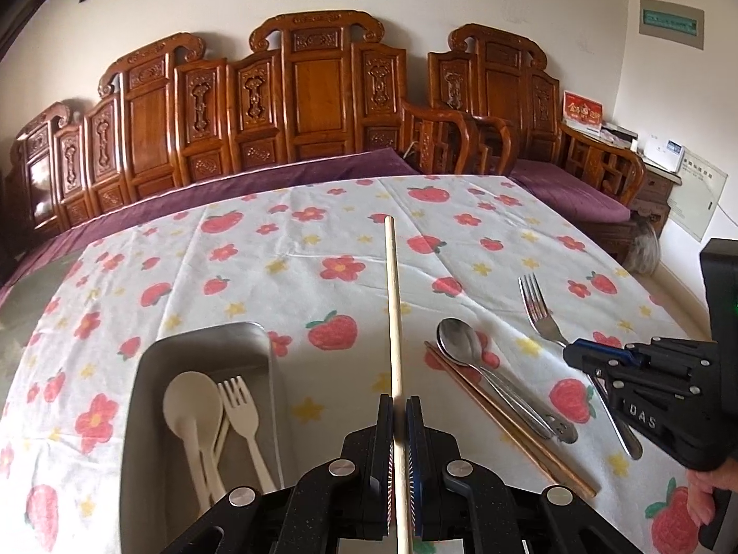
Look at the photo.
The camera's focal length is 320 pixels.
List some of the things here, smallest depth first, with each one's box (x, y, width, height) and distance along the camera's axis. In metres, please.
- white plastic fork: [217, 376, 60, 118], 0.229 m
- metal spoon: [437, 318, 141, 125], 0.294 m
- metal fork: [519, 273, 124, 187], 0.349 m
- carved wooden armchair: [401, 101, 86, 73], 0.864 m
- carved wooden sofa: [428, 24, 217, 237], 1.074 m
- wooden side table: [628, 162, 54, 74], 1.142 m

